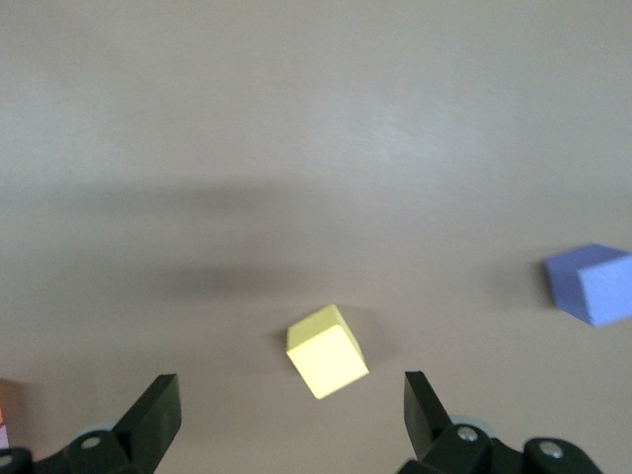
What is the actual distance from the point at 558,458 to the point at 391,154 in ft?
1.133

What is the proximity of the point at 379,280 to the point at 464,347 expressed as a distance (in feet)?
0.431

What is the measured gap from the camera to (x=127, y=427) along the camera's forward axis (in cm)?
11.3

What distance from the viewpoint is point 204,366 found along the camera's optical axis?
1.458ft

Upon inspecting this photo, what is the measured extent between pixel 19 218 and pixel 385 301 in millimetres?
412

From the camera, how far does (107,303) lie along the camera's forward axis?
429 mm

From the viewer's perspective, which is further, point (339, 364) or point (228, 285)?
point (228, 285)

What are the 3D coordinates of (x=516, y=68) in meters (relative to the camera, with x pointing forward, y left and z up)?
(0.392, -0.205, 0.176)

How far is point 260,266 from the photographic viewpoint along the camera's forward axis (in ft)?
1.391

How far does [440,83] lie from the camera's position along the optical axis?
393 mm

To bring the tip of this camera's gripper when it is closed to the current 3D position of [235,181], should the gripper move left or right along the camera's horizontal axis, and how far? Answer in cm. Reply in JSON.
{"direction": "left", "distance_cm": 7.7}

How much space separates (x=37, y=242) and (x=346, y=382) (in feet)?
1.200

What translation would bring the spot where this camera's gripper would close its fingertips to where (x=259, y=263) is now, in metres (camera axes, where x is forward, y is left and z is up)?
(0.260, 0.055, 0.033)

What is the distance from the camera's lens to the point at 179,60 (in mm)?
385

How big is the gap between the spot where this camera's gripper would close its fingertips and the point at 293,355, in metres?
0.220

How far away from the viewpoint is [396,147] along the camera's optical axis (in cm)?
40.4

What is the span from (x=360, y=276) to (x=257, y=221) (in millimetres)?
130

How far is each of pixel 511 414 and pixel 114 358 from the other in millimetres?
480

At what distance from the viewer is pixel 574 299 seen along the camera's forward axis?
0.398m

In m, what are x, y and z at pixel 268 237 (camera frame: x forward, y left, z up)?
(0.419, 0.055, 0.001)

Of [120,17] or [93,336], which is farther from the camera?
[93,336]

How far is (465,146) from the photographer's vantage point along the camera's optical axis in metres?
0.405

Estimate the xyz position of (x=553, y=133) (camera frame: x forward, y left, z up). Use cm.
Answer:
(40.4, -25.1, 11.2)

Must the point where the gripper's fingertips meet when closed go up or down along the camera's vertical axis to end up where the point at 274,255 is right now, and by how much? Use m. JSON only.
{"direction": "up", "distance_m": 0.041}

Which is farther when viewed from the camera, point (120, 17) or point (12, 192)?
point (12, 192)
